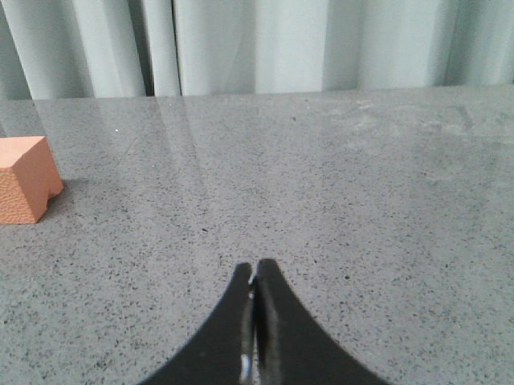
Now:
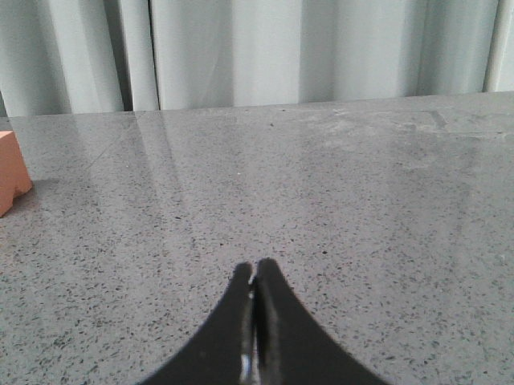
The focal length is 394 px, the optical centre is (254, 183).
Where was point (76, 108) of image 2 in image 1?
[99, 92]
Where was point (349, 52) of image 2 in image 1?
[377, 40]
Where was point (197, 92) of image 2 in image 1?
[219, 78]
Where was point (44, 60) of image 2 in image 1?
[67, 42]
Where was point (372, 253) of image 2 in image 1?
[393, 281]
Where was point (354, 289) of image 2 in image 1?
[375, 320]
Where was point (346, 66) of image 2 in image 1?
[373, 54]
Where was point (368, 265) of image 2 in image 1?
[389, 294]
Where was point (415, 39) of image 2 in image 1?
[447, 28]
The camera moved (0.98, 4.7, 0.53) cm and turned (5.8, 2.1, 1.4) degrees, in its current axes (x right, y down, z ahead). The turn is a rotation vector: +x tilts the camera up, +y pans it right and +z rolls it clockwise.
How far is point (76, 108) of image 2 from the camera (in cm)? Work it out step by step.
Same point in image 1: (99, 92)
Lens distortion: small
With the camera's turn undone = (99, 92) rotated by (-5.8, -2.1, -1.4) degrees = (83, 136)
Parallax in y = 136 − 108 = 28 px
Pixels from centre = 136 − 183 = -47 px
Depth = (focal length × move down − pixels from centre × move ahead) ÷ parallax = (394 × 4.7 − (-47) × 0.53) ÷ 28 = (1851.8 − (-24.91)) ÷ 28 = 1876.71 ÷ 28 = 67.0 cm
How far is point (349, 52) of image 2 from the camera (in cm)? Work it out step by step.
Same point in image 1: (377, 40)
Lens distortion: small
With the camera's turn undone = (377, 40) rotated by (-5.8, -2.1, -1.4) degrees = (355, 82)
Parallax in y = 82 − 52 = 30 px
Pixels from centre = 82 − 183 = -101 px
Depth = (focal length × move down − pixels from centre × move ahead) ÷ parallax = (394 × 4.7 − (-101) × 0.53) ÷ 30 = (1851.8 − (-53.53)) ÷ 30 = 1905.33 ÷ 30 = 63.5 cm
